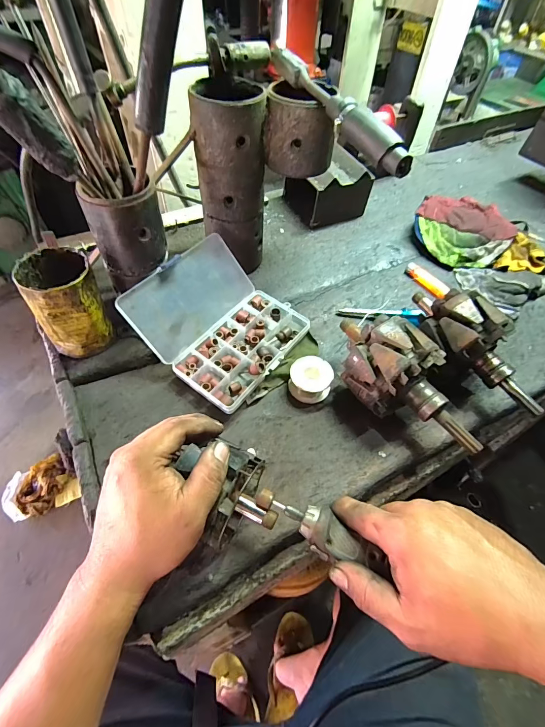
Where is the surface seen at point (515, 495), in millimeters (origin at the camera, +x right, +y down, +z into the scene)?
(876, 474, 1242)

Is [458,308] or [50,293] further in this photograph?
[458,308]

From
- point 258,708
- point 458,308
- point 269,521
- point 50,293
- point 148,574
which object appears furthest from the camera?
point 258,708

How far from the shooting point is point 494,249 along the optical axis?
0.582 metres

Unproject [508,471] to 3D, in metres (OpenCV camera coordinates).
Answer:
(0.864, 0.395, 1.266)

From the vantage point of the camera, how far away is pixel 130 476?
10.35 inches

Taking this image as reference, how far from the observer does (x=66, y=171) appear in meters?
0.298

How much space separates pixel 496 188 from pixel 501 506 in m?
1.042

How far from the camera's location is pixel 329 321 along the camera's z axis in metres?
0.514

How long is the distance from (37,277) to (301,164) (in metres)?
0.345

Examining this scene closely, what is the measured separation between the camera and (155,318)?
0.431 metres

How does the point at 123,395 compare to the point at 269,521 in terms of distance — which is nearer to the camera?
the point at 269,521

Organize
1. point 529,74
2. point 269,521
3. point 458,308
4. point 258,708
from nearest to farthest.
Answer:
point 269,521
point 458,308
point 258,708
point 529,74

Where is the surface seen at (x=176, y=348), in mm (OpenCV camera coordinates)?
(-124, -19, 444)

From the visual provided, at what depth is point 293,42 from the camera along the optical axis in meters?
0.737

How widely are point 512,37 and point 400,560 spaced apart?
2093 mm

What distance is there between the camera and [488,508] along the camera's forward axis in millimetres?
1201

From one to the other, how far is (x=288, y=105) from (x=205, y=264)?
0.679ft

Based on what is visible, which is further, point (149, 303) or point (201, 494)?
point (149, 303)

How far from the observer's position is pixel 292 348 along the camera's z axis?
18.65 inches

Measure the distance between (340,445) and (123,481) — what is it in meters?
0.242

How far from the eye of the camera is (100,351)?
45.4cm

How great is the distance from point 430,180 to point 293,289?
49.3cm
